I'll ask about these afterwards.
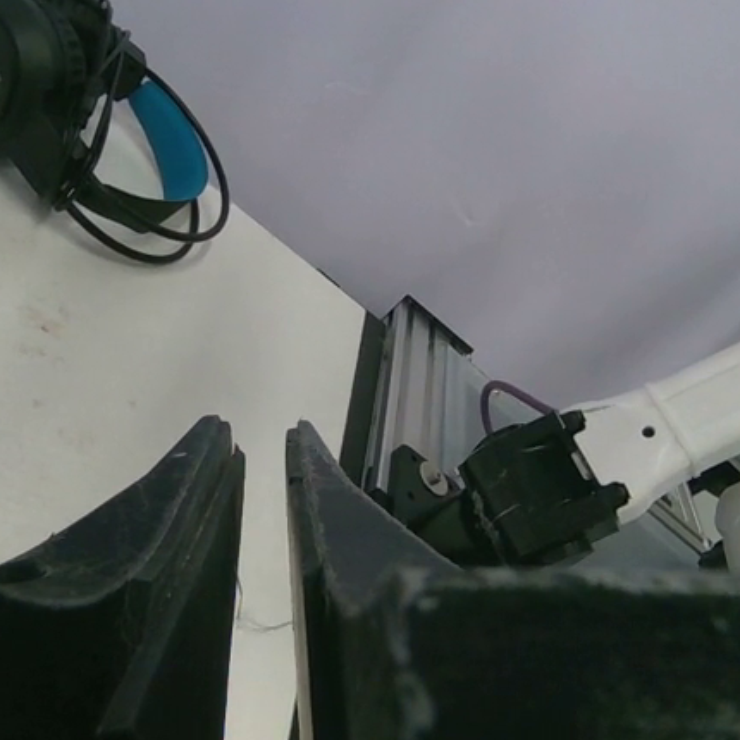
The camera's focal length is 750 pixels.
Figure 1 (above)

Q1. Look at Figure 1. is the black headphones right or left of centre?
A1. left

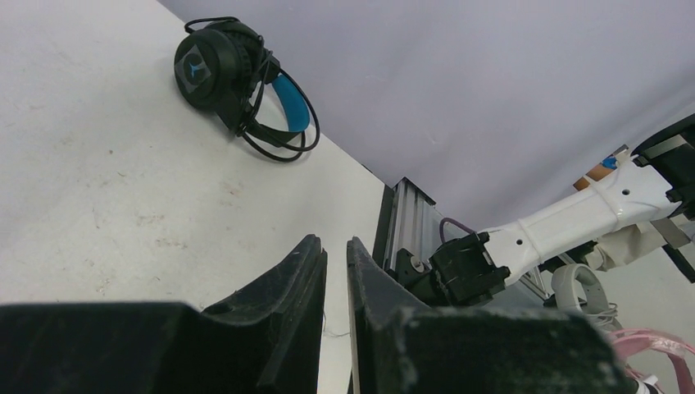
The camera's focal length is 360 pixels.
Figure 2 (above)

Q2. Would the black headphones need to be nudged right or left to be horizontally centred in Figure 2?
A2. right

